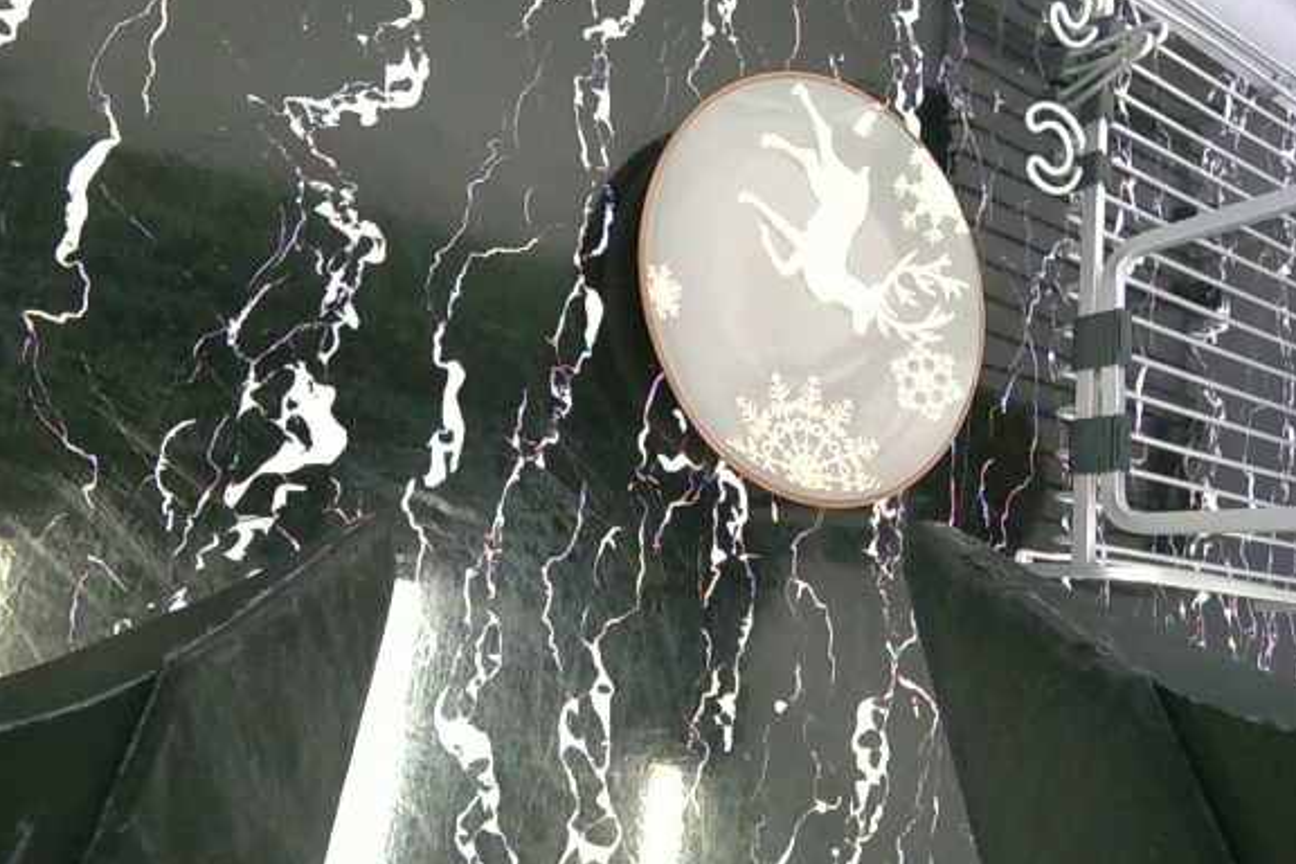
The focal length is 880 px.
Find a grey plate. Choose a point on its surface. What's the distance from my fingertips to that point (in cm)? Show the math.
Where the fingertips would meet: pixel (655, 540), depth ≈ 14.9 cm
Grey plate: pixel (806, 244), depth ≈ 44.1 cm
Forward = object depth − fingertip depth = 44.1 − 14.9 = 29.2 cm
Right of the fingertips ≈ 7.2 cm
Down from the fingertips ≈ -11.1 cm
Total distance = √(forward² + right² + down²) = √(29.2² + 7.2² + (-11.1)²) = 32.1 cm
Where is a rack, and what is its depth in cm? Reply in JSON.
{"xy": [1220, 453], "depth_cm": 63.8}
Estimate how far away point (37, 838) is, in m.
0.064
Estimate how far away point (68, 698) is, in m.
0.072
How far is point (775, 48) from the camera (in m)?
0.464
